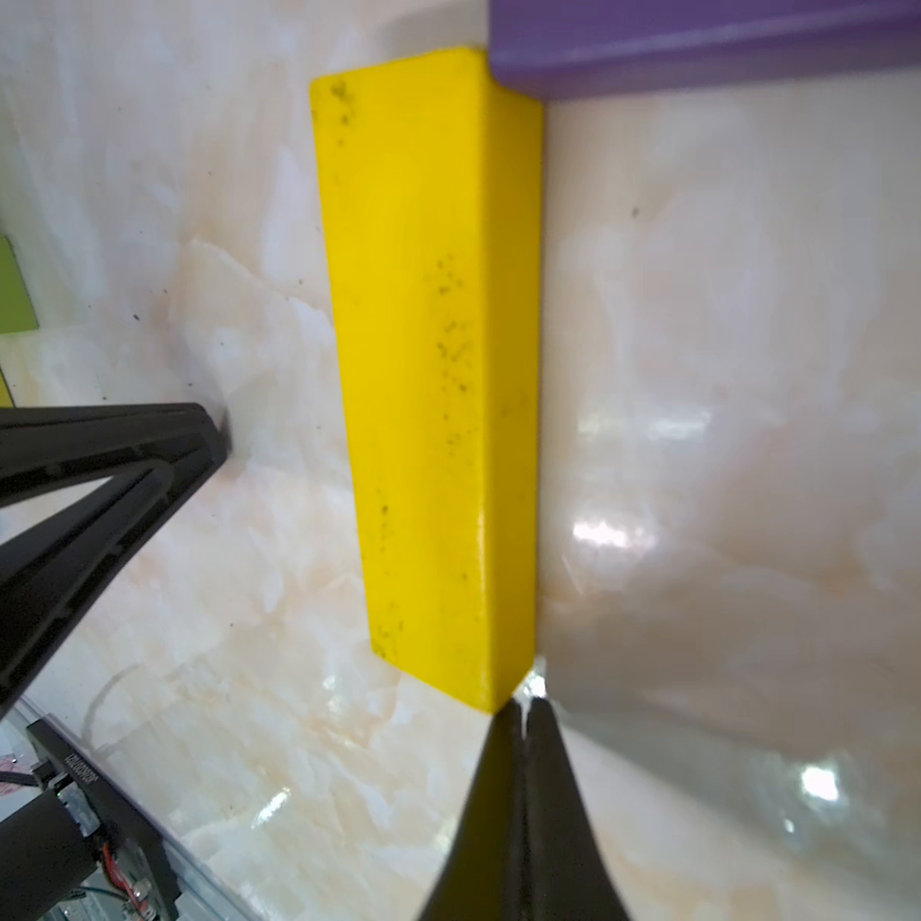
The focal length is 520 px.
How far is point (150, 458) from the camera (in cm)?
11.7
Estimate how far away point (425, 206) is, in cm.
6.4
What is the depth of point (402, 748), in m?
0.133
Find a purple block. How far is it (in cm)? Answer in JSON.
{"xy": [894, 30], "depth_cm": 4.0}
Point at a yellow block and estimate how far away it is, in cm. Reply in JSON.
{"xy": [428, 142], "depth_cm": 6.2}
